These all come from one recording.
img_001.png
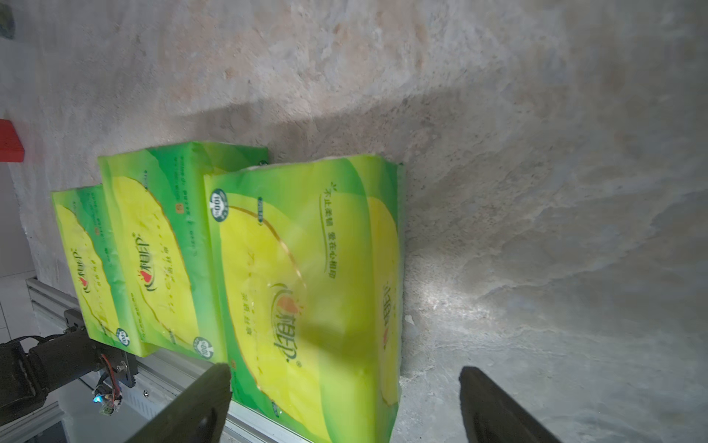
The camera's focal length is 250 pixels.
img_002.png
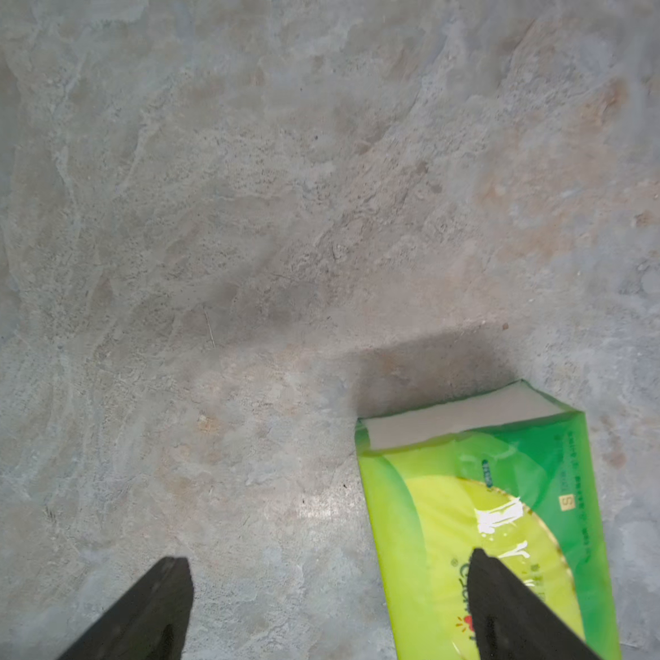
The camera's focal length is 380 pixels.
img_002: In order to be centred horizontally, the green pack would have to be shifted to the left.
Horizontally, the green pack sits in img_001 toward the left.
